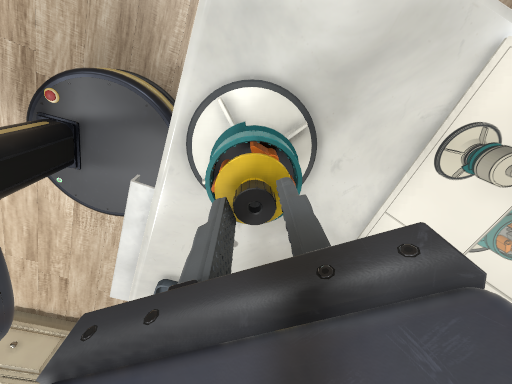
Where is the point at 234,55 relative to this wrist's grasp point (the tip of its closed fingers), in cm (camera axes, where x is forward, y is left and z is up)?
(7.1, 2.1, 14.3)

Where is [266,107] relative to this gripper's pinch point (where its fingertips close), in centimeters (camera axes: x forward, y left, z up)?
(7.6, -1.1, 9.3)

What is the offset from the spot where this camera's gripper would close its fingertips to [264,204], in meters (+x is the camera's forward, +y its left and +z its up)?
(-0.010, -0.006, -0.002)

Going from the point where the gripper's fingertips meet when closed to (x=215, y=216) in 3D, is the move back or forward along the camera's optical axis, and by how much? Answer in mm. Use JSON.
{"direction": "back", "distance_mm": 23}

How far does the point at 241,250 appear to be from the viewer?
337 mm

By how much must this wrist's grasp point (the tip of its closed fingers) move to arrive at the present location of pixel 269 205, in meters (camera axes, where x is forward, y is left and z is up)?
(-0.010, -0.009, -0.003)

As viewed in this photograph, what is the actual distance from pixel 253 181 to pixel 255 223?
28 millimetres

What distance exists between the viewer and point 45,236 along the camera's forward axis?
133.3 cm

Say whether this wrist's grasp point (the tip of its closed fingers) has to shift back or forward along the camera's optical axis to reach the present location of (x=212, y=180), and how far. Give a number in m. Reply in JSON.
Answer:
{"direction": "forward", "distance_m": 0.032}

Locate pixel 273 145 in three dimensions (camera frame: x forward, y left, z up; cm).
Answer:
(16.8, -1.3, 3.5)

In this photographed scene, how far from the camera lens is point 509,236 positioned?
213 mm

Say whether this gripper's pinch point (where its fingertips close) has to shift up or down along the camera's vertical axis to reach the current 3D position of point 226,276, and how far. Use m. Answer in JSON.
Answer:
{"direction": "down", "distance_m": 0.020}

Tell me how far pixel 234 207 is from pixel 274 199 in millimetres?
26

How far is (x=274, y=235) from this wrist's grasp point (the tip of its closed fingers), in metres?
0.182

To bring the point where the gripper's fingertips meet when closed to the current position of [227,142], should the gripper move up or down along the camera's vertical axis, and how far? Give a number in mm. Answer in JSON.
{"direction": "up", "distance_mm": 42}

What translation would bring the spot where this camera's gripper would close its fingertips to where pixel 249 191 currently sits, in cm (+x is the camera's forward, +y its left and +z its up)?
(-1.5, 0.3, 0.6)

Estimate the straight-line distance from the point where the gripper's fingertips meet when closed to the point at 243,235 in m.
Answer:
0.179

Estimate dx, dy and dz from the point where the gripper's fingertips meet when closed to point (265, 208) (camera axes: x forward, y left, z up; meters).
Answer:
(-0.009, -0.007, -0.005)

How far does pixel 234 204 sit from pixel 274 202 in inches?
1.01

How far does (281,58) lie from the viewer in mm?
229
